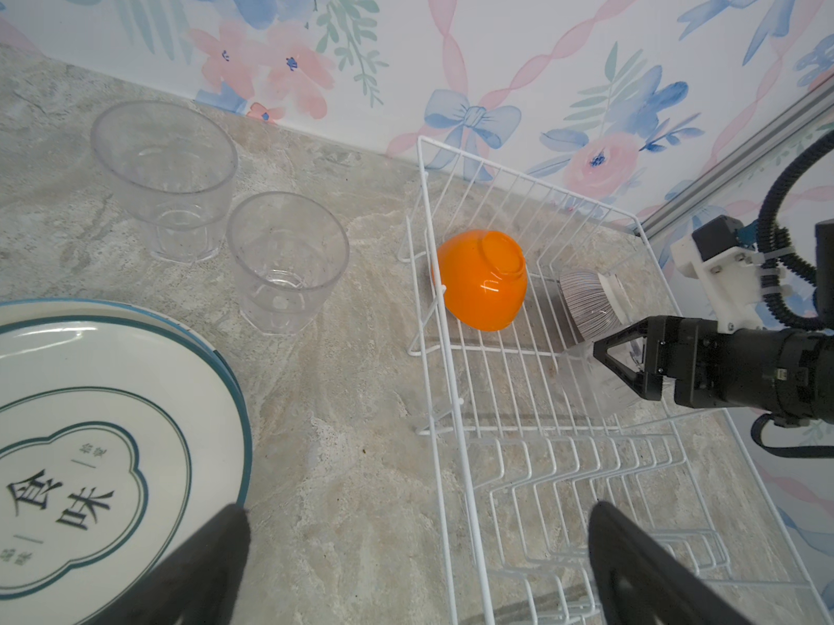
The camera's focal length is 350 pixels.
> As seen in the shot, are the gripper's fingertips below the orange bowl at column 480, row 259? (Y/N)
Y.
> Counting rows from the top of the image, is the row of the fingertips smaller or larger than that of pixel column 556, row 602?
The row number is smaller for the fingertips.
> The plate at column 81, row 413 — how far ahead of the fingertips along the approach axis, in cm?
Around 10.2 centimetres to go.
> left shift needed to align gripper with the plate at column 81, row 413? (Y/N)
Y
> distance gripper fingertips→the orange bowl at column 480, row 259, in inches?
11.5 inches, roughly.
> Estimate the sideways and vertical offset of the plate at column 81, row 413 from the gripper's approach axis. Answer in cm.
It's 19.6 centimetres left and 4.9 centimetres down.
